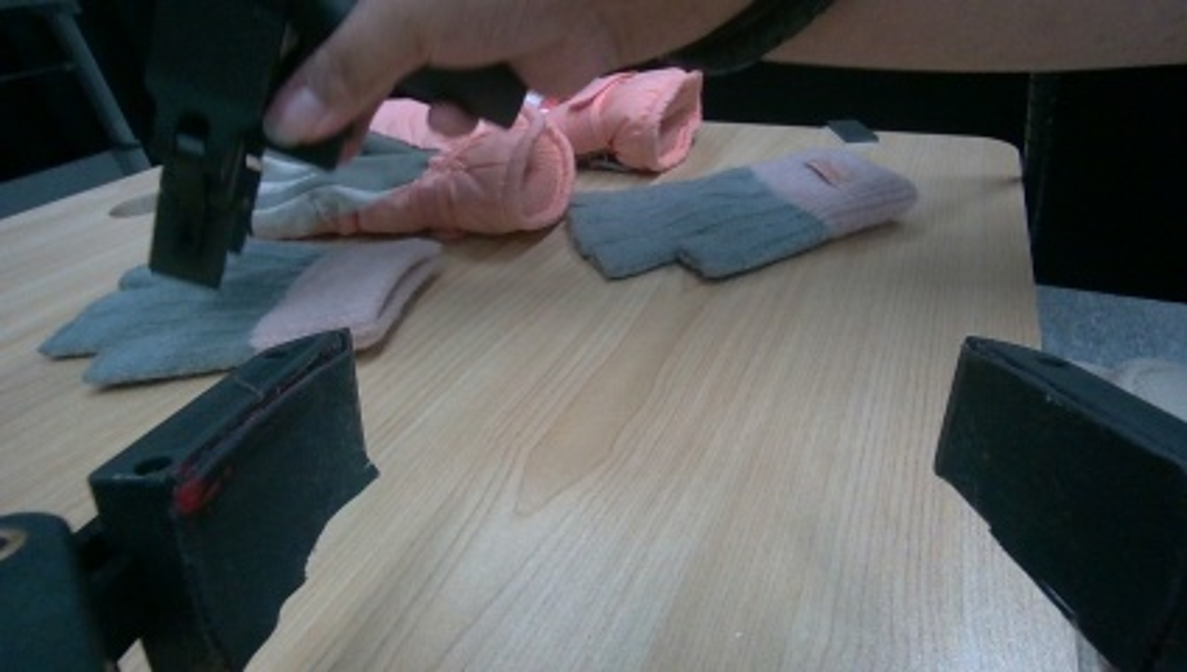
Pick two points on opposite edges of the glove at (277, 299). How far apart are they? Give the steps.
Actual size ≈ 16.3 cm
Opposite edges: (54, 334), (431, 275)
Size in the image = sqrt((431 - 54)^2 + (334 - 275)^2) = 382 px
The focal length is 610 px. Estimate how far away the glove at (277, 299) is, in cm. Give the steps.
Distance = focal length * actual size / size in the image = 610 * 16.3 / 382 = 26.0 cm
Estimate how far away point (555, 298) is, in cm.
26.4
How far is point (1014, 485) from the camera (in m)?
0.079
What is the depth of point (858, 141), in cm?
39.9
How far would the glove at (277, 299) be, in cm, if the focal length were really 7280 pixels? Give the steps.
Distance = focal length * actual size / size in the image = 7280 * 16.3 / 382 = 310.6 cm
